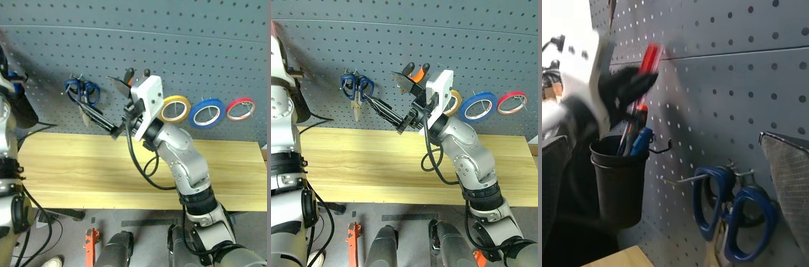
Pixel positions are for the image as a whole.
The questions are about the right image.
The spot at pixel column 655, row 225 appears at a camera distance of five hundred eleven millimetres.
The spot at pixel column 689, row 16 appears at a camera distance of three hundred eleven millimetres.
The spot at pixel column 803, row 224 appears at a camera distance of eighty-seven millimetres.
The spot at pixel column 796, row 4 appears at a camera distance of two hundred twelve millimetres.
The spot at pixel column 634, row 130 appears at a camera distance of three hundred seventy-seven millimetres.
